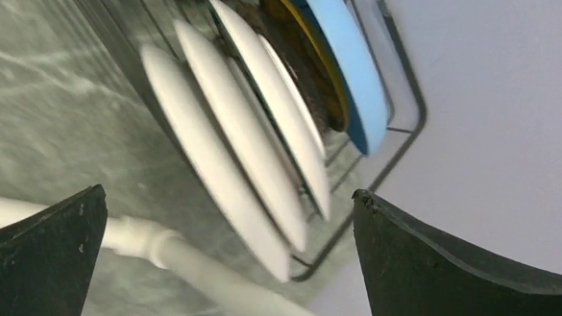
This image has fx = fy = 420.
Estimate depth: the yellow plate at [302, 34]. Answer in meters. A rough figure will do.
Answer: About 0.32 m
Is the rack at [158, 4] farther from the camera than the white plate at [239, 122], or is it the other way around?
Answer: The rack
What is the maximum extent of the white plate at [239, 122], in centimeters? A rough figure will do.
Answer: About 17 cm
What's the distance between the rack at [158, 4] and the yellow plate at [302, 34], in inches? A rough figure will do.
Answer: About 5 in
